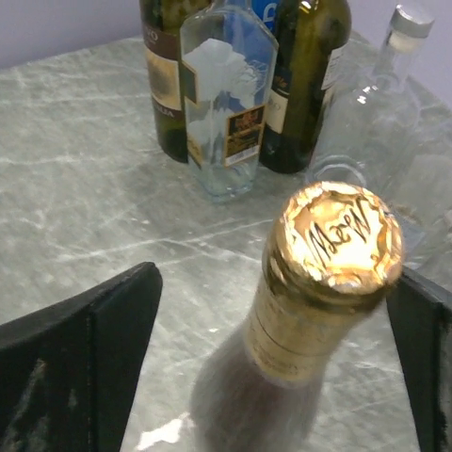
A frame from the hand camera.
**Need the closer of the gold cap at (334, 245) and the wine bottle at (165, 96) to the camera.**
Going with the gold cap.

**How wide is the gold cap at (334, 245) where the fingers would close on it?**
Looks like 2.6 cm.

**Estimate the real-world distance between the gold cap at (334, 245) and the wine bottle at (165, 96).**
Approximately 38.2 cm.

